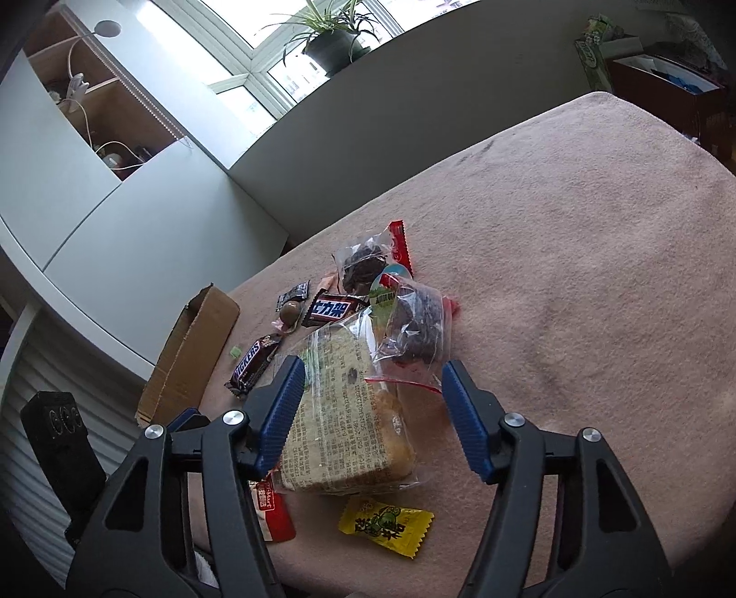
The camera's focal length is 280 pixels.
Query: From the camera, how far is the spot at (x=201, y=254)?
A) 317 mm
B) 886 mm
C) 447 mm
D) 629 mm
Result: D) 629 mm
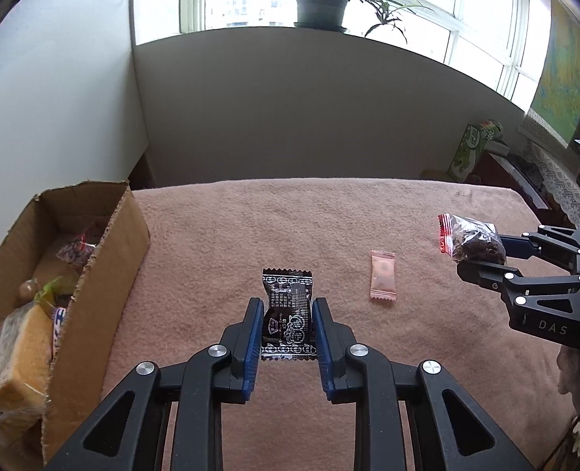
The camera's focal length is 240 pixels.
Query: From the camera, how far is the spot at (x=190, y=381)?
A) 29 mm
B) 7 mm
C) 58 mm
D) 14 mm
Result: C) 58 mm
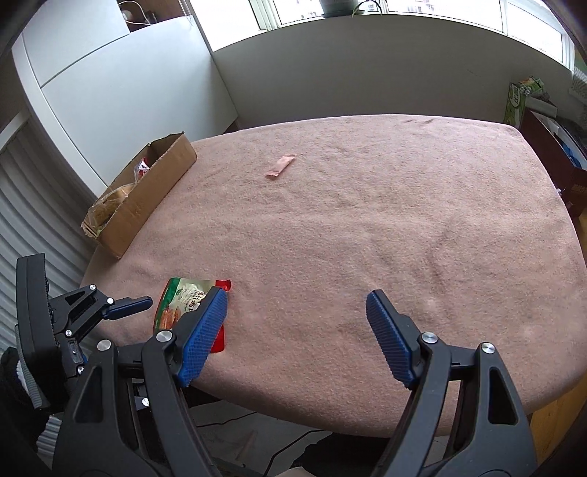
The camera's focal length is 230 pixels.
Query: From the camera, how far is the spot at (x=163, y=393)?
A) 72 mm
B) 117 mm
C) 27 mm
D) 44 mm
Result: D) 44 mm
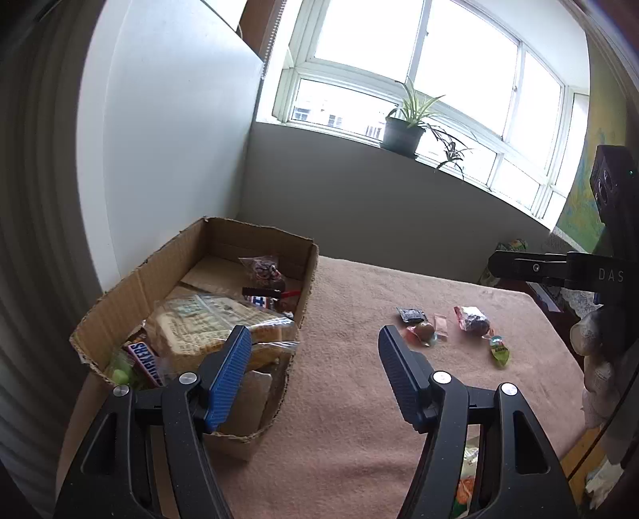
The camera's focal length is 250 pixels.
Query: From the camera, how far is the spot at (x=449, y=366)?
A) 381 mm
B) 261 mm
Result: B) 261 mm
